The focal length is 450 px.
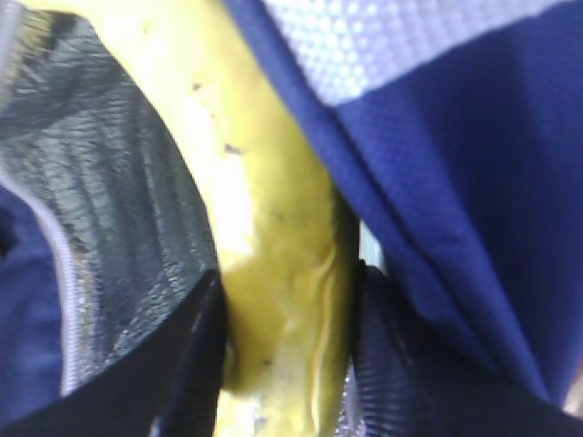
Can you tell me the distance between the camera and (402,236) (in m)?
0.082

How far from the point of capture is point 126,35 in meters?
0.083

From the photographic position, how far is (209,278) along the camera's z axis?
0.357 ft

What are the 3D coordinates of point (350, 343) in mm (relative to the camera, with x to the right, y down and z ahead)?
(14, 29, 108)

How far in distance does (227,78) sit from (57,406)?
0.191 feet

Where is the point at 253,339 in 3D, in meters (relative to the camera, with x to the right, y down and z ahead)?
(-0.008, 0.026, 0.097)

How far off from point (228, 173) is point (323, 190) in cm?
1.9

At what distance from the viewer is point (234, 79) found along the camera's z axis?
3.21 inches

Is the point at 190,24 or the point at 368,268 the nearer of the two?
the point at 190,24

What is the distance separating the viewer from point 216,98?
3.24 inches

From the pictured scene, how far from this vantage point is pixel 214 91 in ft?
0.269

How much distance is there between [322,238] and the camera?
91mm

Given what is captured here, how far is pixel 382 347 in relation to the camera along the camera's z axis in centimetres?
9.0

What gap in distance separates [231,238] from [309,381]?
1.43 inches

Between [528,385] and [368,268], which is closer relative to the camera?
[528,385]

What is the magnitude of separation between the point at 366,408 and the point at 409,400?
0.038 metres

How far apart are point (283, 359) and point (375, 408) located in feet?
0.071

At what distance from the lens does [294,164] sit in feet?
0.284

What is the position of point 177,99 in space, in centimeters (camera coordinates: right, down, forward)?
(-2.2, -2.3, 8.5)

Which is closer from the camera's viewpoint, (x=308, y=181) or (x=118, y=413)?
(x=118, y=413)
